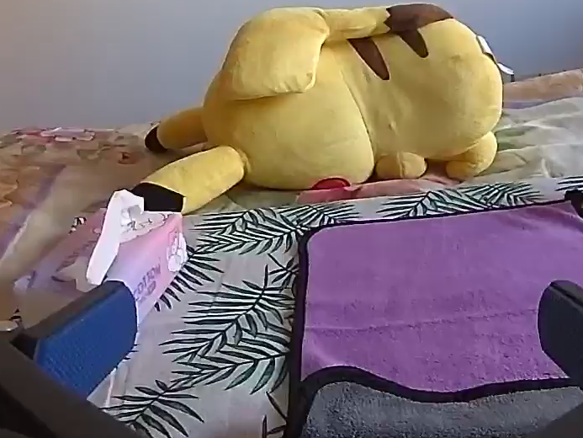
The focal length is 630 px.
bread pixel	no bread in this image
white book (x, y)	not in view
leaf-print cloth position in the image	235,317
